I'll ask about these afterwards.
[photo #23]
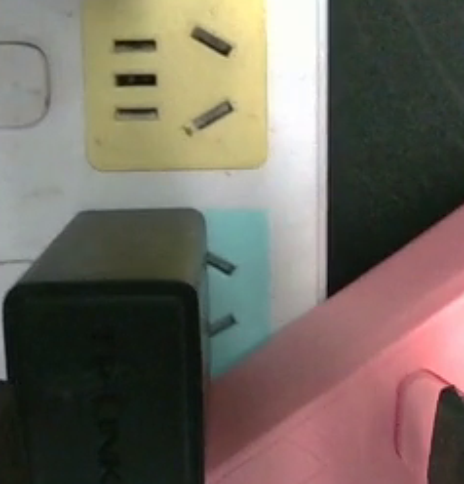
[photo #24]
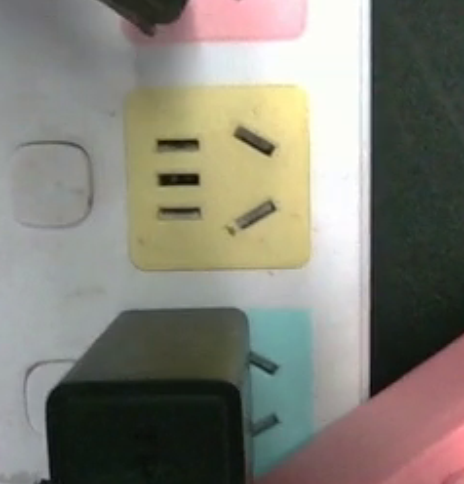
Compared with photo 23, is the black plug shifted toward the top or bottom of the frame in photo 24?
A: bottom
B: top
A
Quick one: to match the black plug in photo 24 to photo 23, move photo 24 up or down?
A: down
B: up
B
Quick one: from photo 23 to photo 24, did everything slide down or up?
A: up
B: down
B
